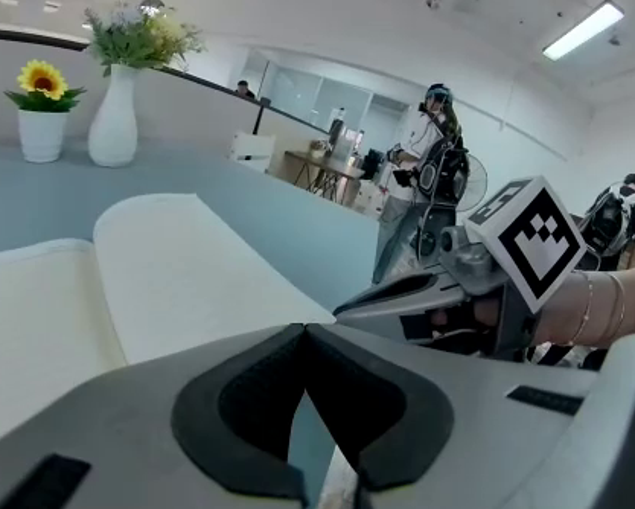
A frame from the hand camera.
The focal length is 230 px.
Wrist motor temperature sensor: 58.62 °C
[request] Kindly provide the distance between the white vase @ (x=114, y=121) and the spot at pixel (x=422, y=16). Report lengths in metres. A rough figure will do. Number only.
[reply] 4.0
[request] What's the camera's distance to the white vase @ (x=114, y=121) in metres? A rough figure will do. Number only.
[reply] 0.3
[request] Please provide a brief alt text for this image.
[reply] Grippers at a table with flowers
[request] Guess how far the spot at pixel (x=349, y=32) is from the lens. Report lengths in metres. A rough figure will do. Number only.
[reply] 2.4
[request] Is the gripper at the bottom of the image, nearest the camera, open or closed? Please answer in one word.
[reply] Closed
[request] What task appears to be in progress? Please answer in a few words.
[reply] Handling an open book's pages
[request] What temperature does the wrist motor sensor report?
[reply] The wrist motor sensor reports a temperature of 58.62 °C.
